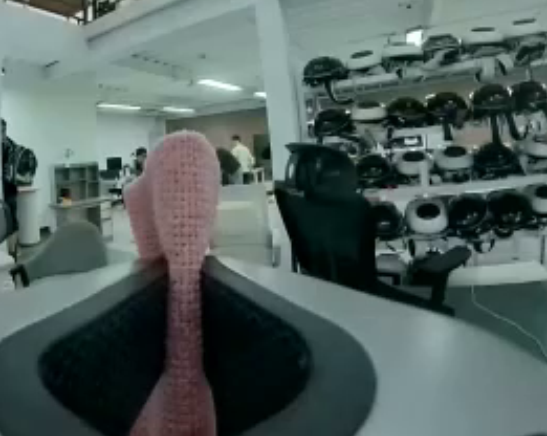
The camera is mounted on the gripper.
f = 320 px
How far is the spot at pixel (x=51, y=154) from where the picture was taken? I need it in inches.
146.4 inches
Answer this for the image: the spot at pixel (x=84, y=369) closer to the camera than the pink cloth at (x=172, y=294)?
Yes
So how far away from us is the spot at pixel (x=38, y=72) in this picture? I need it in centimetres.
332.5 centimetres
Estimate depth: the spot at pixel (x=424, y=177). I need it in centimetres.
239.4 centimetres
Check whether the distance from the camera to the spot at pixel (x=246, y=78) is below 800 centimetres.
Yes
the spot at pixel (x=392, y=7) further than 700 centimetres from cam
No
